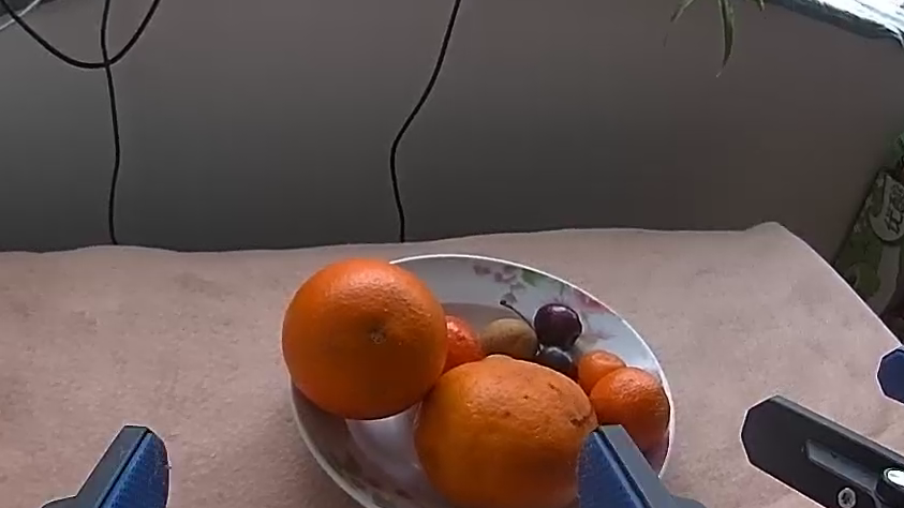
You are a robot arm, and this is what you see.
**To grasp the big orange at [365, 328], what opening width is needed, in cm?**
approx. 6.2 centimetres

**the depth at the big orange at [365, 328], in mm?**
approx. 230 millimetres

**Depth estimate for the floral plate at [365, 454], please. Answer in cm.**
approx. 26.7 centimetres

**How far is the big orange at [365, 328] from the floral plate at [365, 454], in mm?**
approx. 68 millimetres

